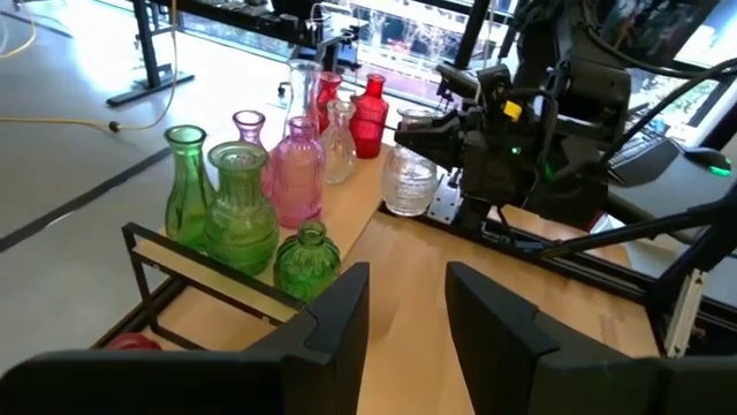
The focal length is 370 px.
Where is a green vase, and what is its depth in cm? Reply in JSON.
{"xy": [308, 254], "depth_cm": 34.7}
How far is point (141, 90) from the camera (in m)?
2.759
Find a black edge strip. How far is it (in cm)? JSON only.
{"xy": [21, 234], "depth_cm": 158.1}
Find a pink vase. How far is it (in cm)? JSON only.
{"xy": [297, 155], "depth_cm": 40.3}
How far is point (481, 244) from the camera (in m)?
0.730
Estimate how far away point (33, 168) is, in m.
1.914
